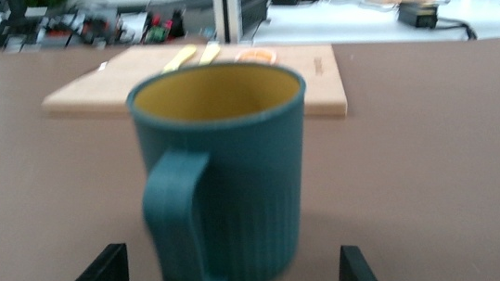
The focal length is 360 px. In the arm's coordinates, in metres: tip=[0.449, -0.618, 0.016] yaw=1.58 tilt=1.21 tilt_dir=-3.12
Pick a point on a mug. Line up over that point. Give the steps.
Mug: pixel (226, 181)
Spot straight below the gripper: (233, 266)
Gap right in the picture ≈ 0.001 m
Gap up in the picture ≈ -0.002 m
Picture right, in the arm's axes = (cos(yaw), sin(yaw)) = (cos(1.58), sin(1.58)) = (-0.009, 1.000)
Picture up, in the arm's axes = (-sin(yaw), cos(yaw)) = (-1.000, -0.009)
Move = gap right × picture right + gap up × picture up = 0.001 × (-0.009, 1.000) + (-0.002) × (-1.000, -0.009) = (0.002, 0.001) m
Target = tip + move = (0.449, -0.618) + (0.002, 0.001) = (0.451, -0.617) m
Length of the move = √(0.002² + 0.001²) = 0.002 m
Already lined up (within 0.02 m)? 0.002 < 0.02, so yes
